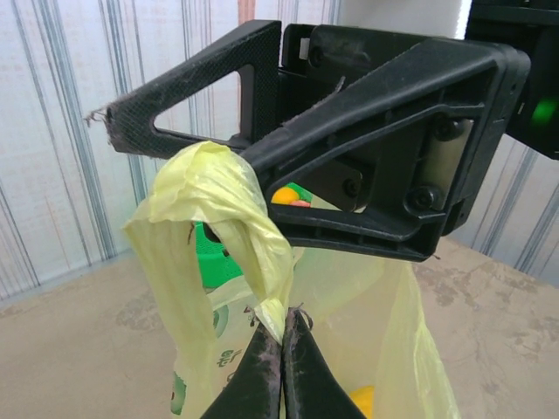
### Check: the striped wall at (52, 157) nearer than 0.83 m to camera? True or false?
True

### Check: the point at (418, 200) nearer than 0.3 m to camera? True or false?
True

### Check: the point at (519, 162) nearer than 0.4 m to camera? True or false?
False

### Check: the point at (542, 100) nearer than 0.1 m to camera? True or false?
False

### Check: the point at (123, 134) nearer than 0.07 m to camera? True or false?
False

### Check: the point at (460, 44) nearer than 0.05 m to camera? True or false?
False

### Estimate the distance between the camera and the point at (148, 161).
0.665 m

